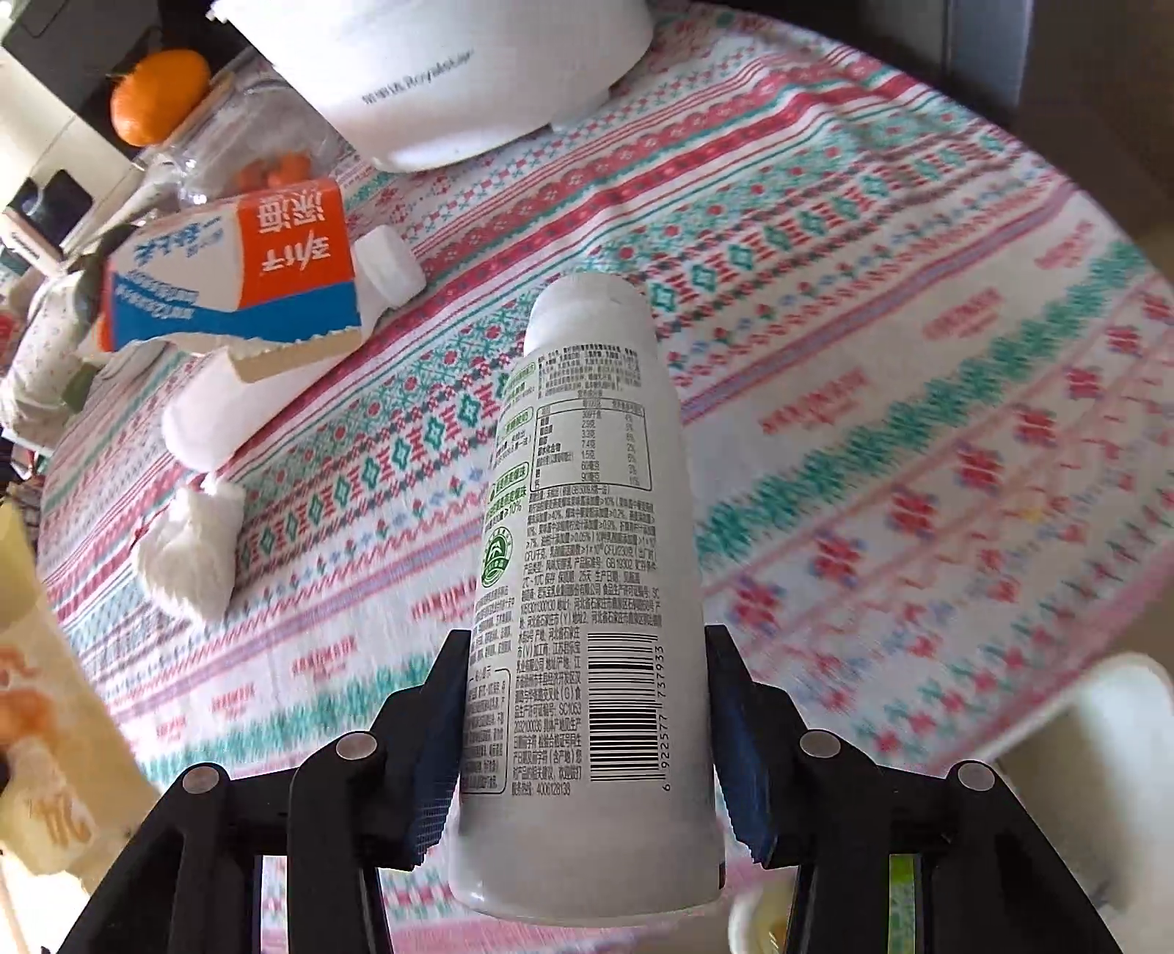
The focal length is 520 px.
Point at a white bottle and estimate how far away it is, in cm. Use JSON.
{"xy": [585, 820], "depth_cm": 7.2}
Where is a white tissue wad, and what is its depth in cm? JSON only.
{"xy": [185, 561], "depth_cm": 18.9}
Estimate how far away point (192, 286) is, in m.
0.17
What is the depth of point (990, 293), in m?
0.14
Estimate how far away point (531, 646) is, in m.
0.09
